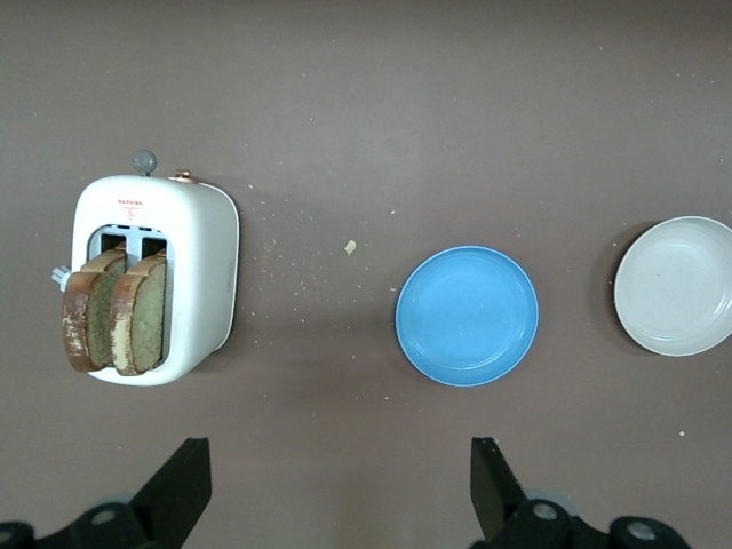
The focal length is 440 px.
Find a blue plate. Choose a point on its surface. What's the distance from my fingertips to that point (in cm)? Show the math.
Where the fingertips would meet: pixel (342, 447), depth ≈ 16.4 cm
Blue plate: pixel (469, 305), depth ≈ 62.6 cm
Ahead = object depth − fingertip depth = 62.6 − 16.4 = 46.2 cm
Right of the fingertips ≈ 15.1 cm
Down from the fingertips ≈ -2.5 cm
Total distance = √(ahead² + right² + down²) = √(46.2² + 15.1² + (-2.5)²) = 48.7 cm
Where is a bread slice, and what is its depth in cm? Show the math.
Pixel: (89, 286)
Opposite edges: (81, 371), (99, 256)
Size in pixels = √((99 − 81)² + (371 − 256)²) = 116 px
True size ≈ 10.9 cm
Depth = focal length × true size ÷ size in pixels = 440 × 10.9 ÷ 116 = 41.3 cm
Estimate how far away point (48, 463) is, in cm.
64.7
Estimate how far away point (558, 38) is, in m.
0.584
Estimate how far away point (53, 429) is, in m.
0.640
